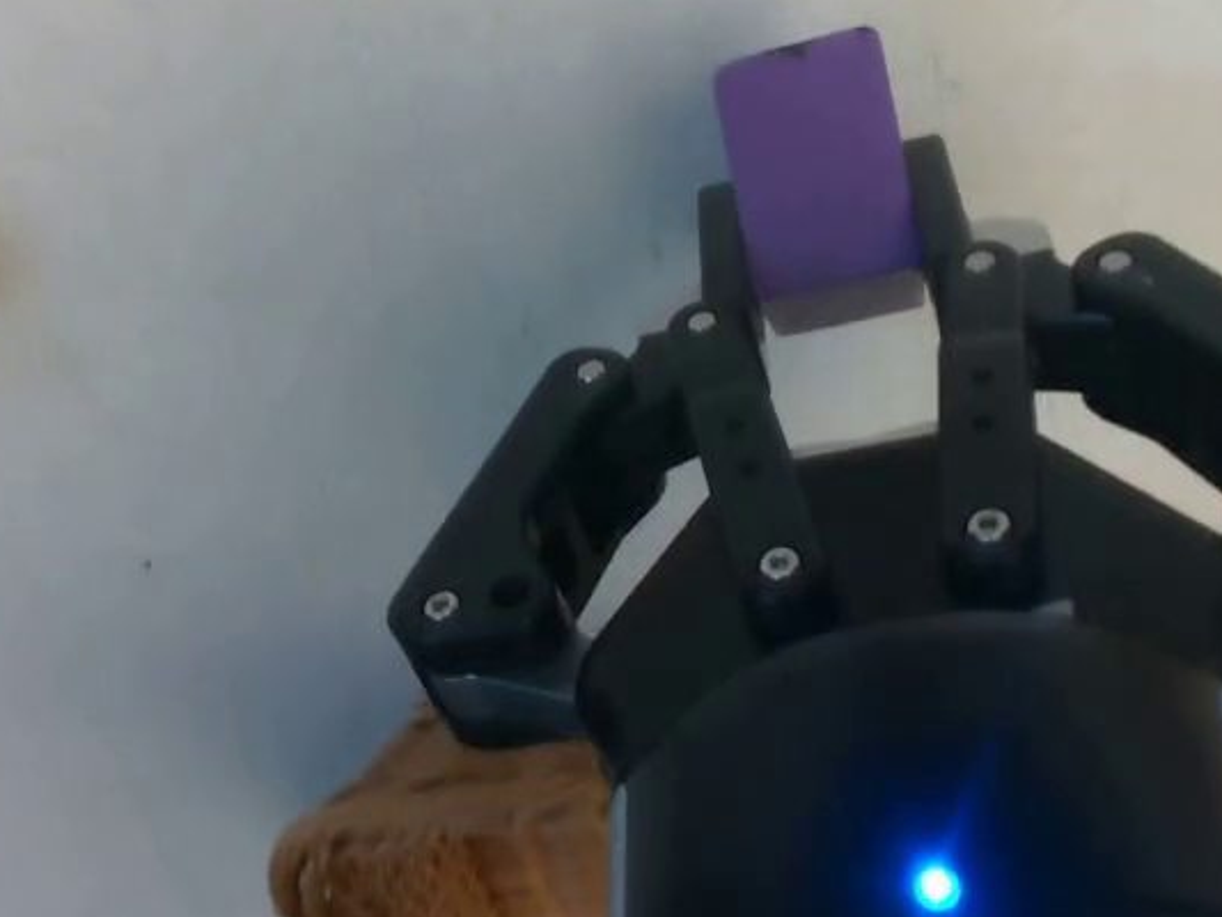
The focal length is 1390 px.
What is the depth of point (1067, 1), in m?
0.273
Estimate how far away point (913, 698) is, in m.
0.113
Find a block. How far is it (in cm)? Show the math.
Pixel: (819, 154)
Edge pixels: (793, 45), (848, 320)
Size in the image = sqrt((848 - 793)**2 + (320 - 45)**2) = 280 px
Real size ~ 4.1 cm
Depth = focal length * real size / size in the image = 1390 * 4.1 / 280 = 20.4 cm
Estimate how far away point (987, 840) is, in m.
0.102
